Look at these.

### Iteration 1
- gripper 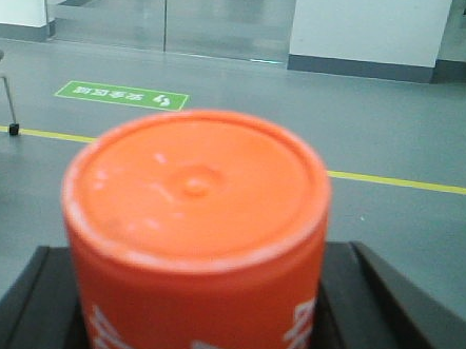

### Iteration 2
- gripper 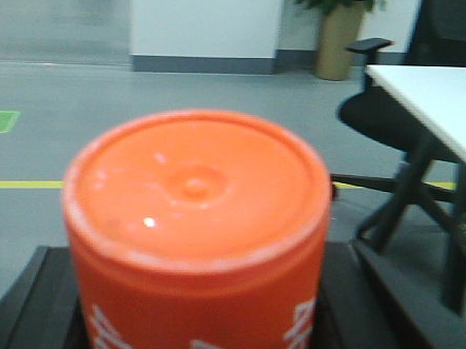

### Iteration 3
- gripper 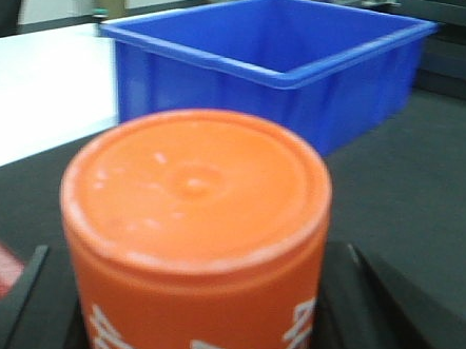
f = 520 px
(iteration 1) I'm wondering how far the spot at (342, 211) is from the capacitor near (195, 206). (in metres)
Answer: 2.08
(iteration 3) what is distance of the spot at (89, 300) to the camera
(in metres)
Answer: 0.09
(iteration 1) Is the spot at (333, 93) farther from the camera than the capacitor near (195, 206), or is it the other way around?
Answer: spot at (333, 93)
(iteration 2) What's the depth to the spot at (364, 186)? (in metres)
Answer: 2.09
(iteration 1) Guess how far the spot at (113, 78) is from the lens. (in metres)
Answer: 3.22
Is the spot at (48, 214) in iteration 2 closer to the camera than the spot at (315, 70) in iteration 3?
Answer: no
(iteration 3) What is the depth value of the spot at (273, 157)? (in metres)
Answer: 0.10
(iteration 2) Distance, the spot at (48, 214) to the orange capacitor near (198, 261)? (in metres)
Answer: 1.94
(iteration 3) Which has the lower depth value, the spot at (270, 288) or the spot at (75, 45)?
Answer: spot at (270, 288)
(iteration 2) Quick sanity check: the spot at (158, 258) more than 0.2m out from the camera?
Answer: no
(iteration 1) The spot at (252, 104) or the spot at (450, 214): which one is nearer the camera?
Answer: spot at (450, 214)
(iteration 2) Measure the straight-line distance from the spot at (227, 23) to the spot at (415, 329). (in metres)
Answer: 3.42
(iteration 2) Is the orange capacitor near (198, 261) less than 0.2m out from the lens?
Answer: yes
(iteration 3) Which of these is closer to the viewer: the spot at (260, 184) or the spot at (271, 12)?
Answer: spot at (260, 184)
